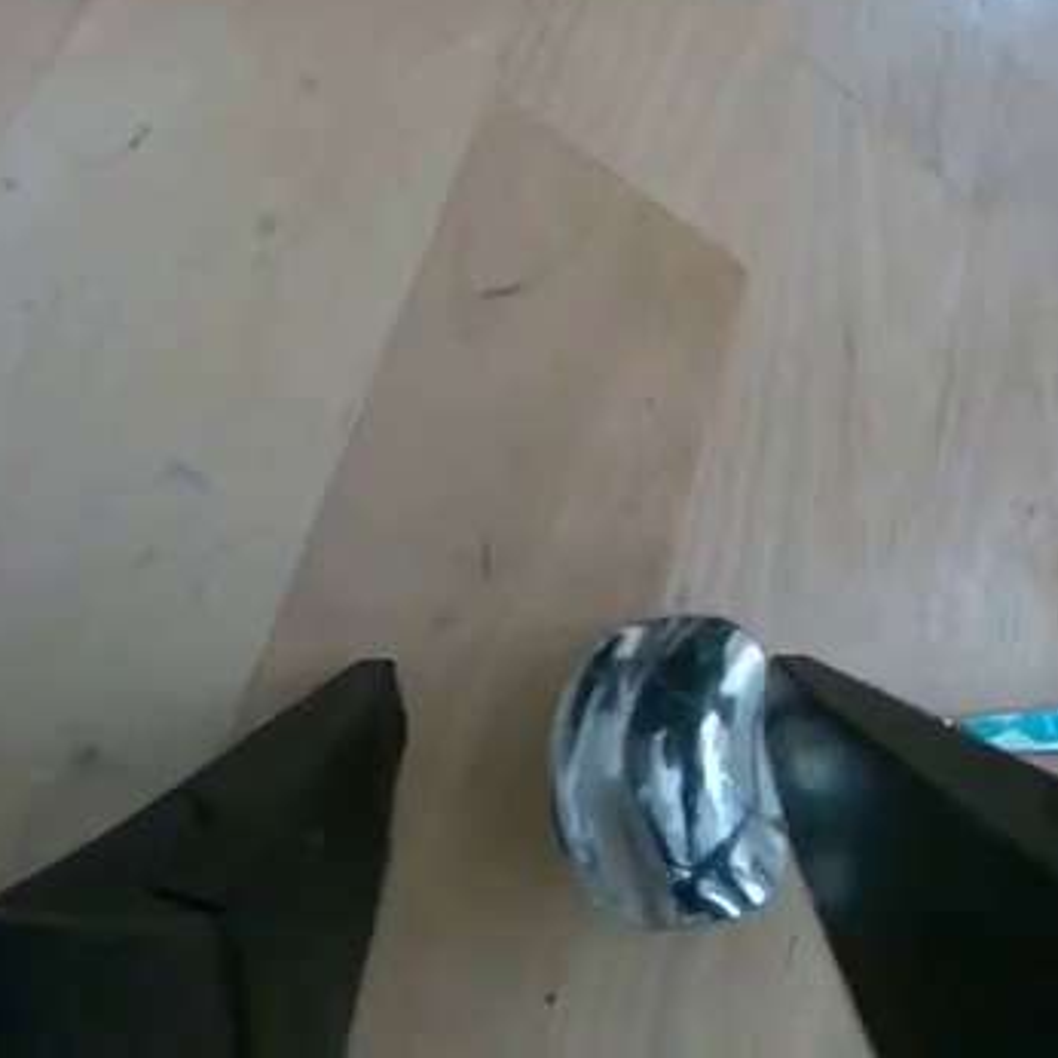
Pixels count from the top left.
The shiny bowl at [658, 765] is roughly 21 millimeters across.
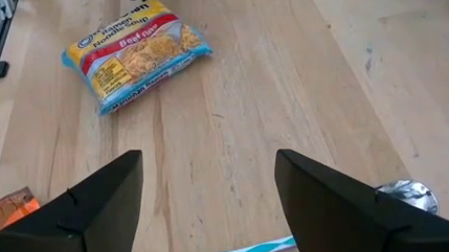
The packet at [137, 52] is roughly 124 millimeters across.
